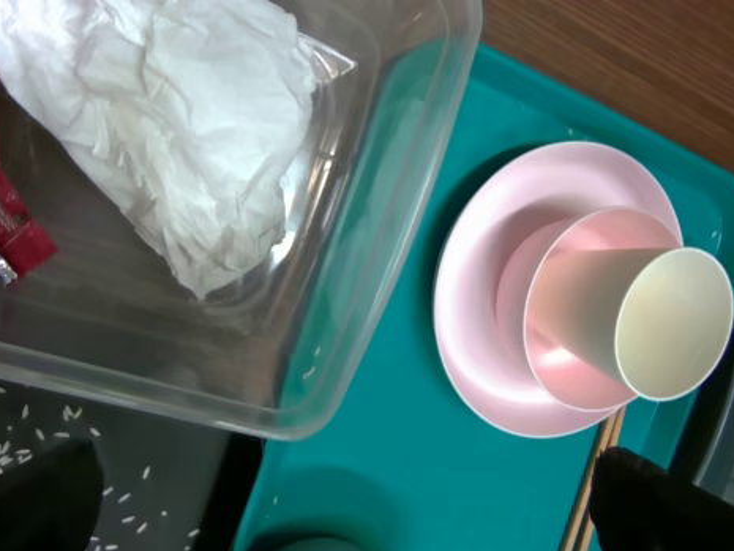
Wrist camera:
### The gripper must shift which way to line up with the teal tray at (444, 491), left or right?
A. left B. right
B. right

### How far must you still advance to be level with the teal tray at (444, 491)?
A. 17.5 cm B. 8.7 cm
A. 17.5 cm

